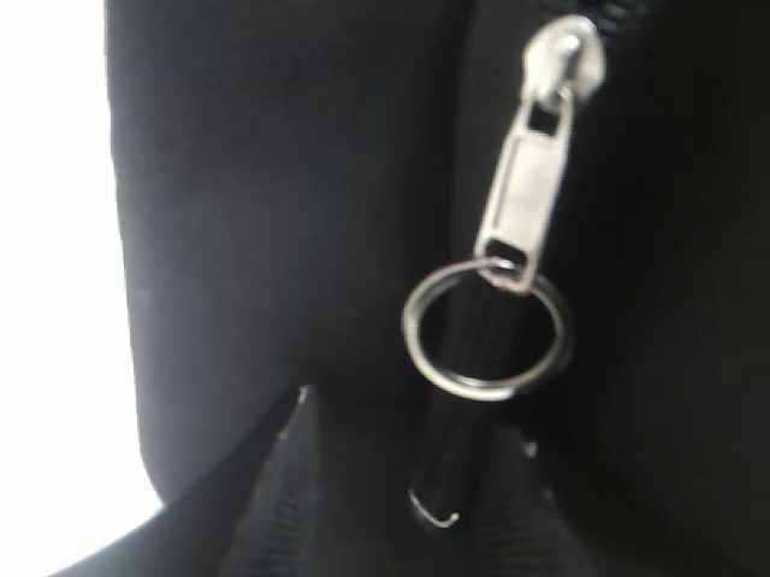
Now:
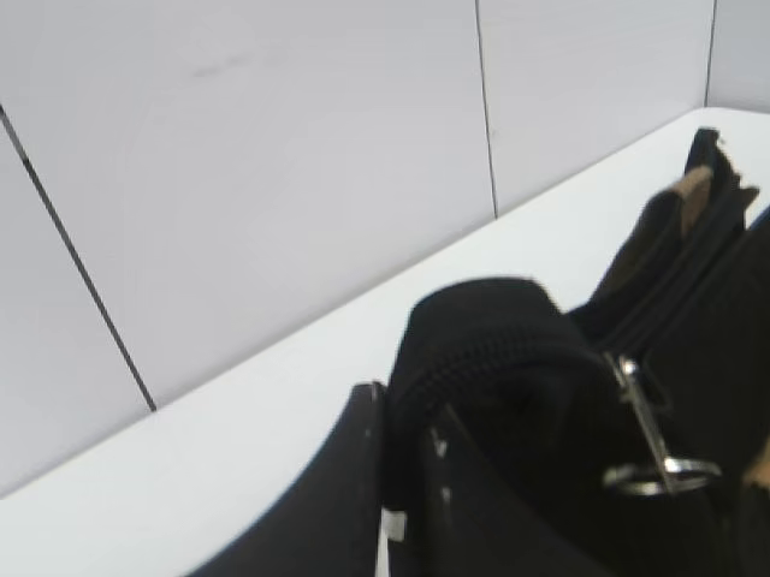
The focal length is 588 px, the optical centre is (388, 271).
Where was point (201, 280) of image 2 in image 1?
out of view
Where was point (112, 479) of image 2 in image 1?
out of view
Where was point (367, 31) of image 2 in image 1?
out of view
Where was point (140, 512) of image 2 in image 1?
out of view
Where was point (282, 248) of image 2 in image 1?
out of view
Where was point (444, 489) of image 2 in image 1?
on the gripper
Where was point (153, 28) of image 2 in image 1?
out of view
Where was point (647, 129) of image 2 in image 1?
out of view
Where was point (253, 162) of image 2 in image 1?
out of view
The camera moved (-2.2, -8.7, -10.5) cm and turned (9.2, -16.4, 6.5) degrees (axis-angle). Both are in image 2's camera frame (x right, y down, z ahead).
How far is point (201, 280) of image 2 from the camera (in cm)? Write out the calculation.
Match in image 1: out of view, so can't triangulate
Depth by eye ≈ 51.8 cm
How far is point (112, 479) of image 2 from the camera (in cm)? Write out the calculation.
Match in image 1: out of view, so can't triangulate
Depth by eye ≈ 41.7 cm
